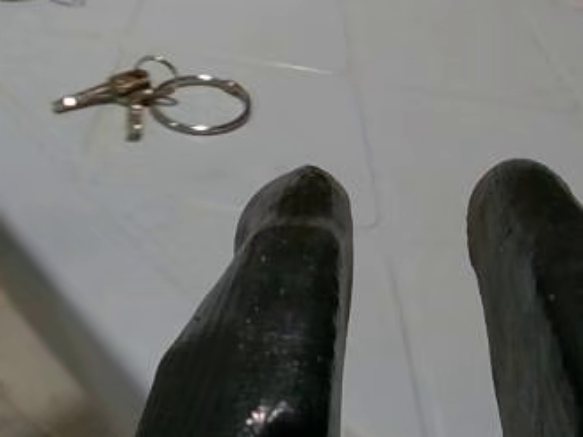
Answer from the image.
the spot at pixel (546,318) distance to camera - 6.7cm.
depth of the spot at pixel (109,168) - 26.0cm.
closer to viewer the spot at pixel (311,414) vs the spot at pixel (70,29) - The spot at pixel (311,414).
